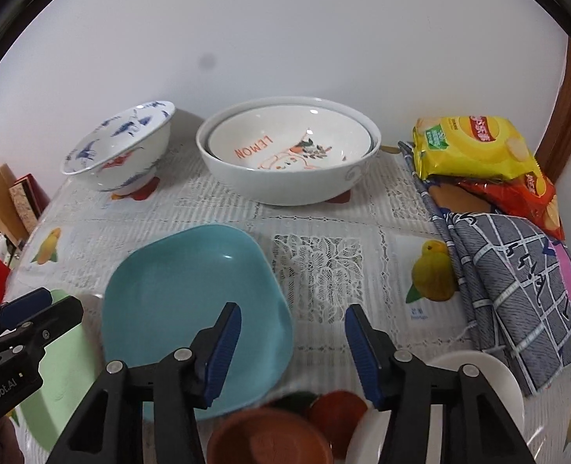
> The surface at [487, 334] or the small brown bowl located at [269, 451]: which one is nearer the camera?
The small brown bowl located at [269, 451].
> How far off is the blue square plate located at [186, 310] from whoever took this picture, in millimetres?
~171 millimeters.
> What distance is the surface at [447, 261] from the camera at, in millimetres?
~197 millimeters.
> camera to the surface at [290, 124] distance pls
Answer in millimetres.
~308 millimeters.
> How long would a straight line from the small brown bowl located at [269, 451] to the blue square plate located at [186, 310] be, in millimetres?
~122 millimeters.
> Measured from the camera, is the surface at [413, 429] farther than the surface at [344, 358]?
No.
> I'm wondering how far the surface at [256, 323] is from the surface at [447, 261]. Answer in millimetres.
~187 millimeters.
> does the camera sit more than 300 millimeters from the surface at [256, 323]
No.
